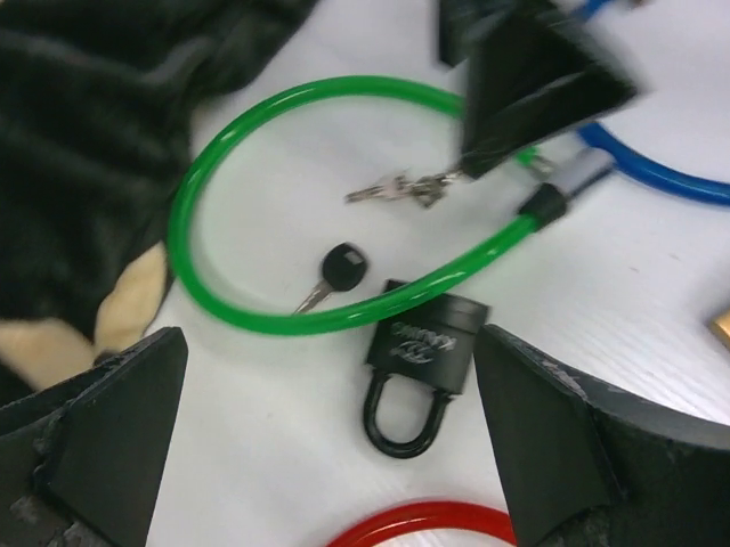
In this picture, how far from the camera is pixel (241, 193)? Tell me briefly.
33.4 centimetres from the camera.
Pixel (623, 262) is less than 18 centimetres from camera, true? (Y/N)
N.
Depth reading at pixel (619, 29)? Tell me briefly.
Maybe 31.1 centimetres.
Distance from camera to pixel (273, 26): does it exceed 61 centimetres? (Y/N)
N.
Say the depth of pixel (348, 271). Tell me briefly.
Estimated at 29.4 centimetres.
Estimate, in the real 3D scene, the distance from pixel (357, 402) to pixel (273, 26). Tell me briefly.
~26.9 centimetres
What's the range from the camera to pixel (215, 350)? Tell me briefly.
Around 30.3 centimetres.
What's the depth to pixel (357, 402)? Tell me briefly.
Somewhere near 27.5 centimetres.
